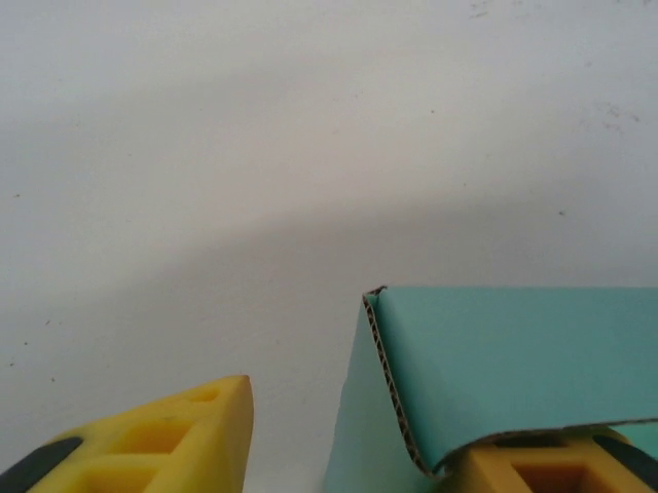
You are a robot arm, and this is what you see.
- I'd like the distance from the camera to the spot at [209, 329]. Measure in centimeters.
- About 17.1 centimeters.
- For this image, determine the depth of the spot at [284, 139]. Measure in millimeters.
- The depth is 220 millimeters.
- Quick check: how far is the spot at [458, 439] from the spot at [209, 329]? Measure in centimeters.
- approx 12.9 centimeters
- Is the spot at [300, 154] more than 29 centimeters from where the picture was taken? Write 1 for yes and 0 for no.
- 0
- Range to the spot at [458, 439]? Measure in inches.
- About 2.5 inches.
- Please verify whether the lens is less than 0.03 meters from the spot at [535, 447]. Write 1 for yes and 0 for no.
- 0
